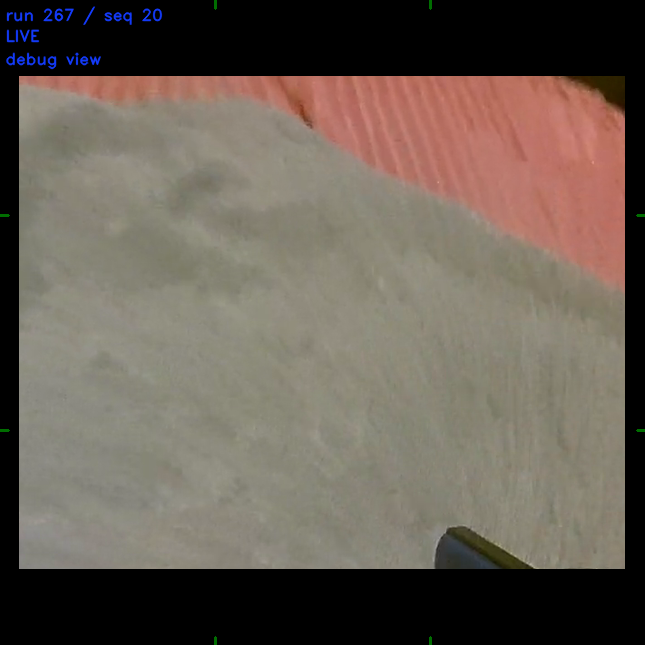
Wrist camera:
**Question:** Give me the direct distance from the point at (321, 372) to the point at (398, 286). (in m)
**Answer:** Approx. 0.057 metres.

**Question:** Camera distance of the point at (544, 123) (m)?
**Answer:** Approx. 0.494 metres.

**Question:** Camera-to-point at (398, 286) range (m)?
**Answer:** Approx. 0.276 metres.

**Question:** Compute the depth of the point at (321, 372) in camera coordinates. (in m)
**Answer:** Approx. 0.242 metres.

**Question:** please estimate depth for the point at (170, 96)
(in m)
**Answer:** Approx. 0.367 metres.

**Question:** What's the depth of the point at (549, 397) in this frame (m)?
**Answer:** Approx. 0.270 metres.

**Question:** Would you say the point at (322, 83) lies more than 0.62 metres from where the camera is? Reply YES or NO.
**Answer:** NO.

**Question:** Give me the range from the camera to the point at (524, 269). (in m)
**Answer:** Approx. 0.303 metres.

